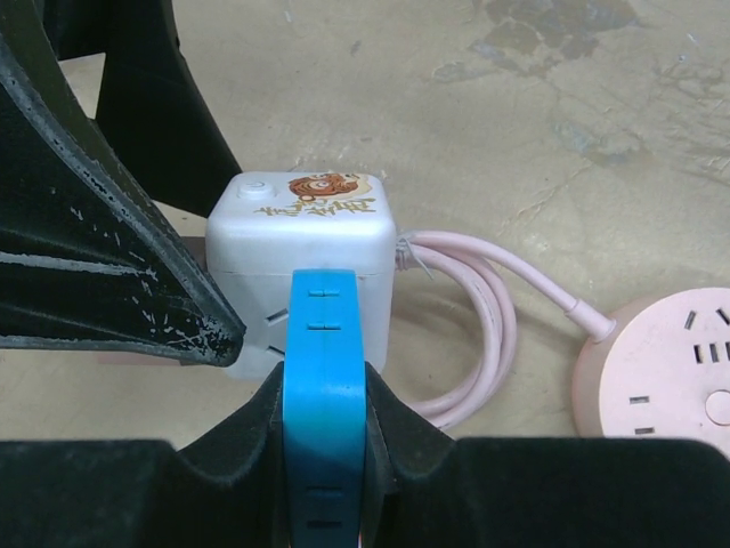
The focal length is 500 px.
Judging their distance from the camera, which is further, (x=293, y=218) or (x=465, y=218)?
(x=465, y=218)

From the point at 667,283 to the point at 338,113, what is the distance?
20.1 centimetres

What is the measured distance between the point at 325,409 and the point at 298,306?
0.029m

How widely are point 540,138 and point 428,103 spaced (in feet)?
0.217

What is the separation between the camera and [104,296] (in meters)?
0.118

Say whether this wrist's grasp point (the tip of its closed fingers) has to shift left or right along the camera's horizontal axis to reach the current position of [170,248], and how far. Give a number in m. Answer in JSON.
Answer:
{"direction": "left", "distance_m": 0.035}

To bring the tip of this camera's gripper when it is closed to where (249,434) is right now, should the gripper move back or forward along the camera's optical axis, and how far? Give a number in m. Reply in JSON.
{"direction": "back", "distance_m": 0.062}

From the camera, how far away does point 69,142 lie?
95mm

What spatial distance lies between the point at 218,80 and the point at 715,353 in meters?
0.309

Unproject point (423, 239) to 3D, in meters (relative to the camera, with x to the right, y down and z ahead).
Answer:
(0.027, -0.016, 0.231)

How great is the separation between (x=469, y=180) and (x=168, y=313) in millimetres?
200

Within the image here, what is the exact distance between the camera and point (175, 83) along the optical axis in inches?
7.33

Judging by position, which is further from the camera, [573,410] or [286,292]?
[573,410]

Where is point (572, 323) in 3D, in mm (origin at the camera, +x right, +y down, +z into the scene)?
(104, 25, 257)

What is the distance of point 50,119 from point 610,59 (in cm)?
28.9

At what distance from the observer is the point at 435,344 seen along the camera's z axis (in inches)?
10.39

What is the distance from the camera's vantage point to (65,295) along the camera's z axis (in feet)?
0.382

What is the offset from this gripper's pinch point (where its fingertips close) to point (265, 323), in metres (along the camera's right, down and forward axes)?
(-0.018, -0.013, 0.000)

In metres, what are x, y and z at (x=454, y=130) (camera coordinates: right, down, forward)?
(0.051, -0.082, 0.288)

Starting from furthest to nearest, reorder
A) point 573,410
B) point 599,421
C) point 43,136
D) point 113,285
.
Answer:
point 573,410, point 599,421, point 113,285, point 43,136

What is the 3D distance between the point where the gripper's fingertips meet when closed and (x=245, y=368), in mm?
29

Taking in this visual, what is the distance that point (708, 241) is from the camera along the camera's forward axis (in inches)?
10.09

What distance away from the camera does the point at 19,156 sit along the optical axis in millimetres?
97

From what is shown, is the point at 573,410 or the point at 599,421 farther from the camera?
the point at 573,410

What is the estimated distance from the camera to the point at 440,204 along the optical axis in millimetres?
279

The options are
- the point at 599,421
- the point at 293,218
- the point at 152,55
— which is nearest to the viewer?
the point at 293,218

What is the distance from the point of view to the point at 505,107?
28.6 centimetres
